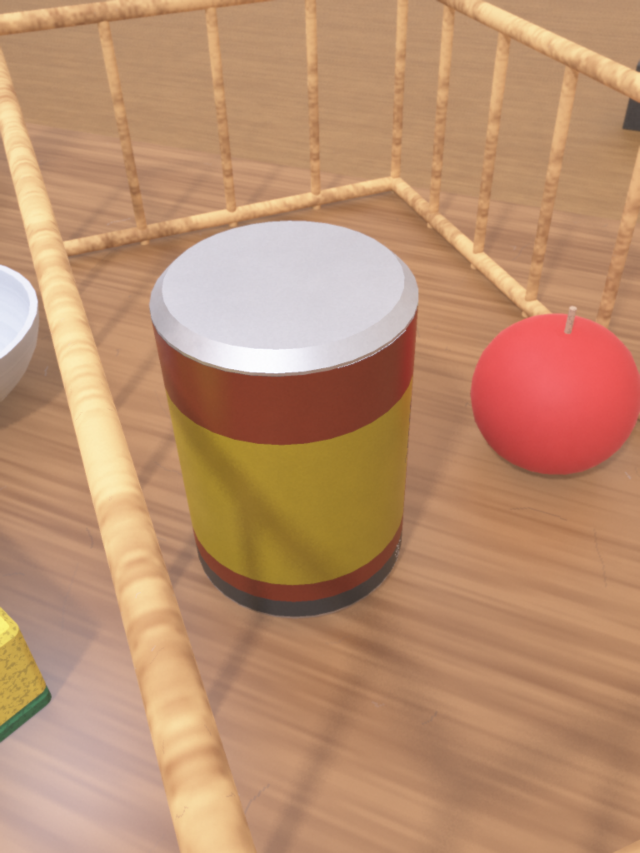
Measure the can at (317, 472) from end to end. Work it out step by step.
True size ≈ 12.6 cm
Edges: (268, 222), (344, 608)
Size in pixels = √((344 − 268)² + (608 − 222)²) = 393 px
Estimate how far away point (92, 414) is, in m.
0.150
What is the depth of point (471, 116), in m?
2.835
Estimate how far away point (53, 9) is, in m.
0.367
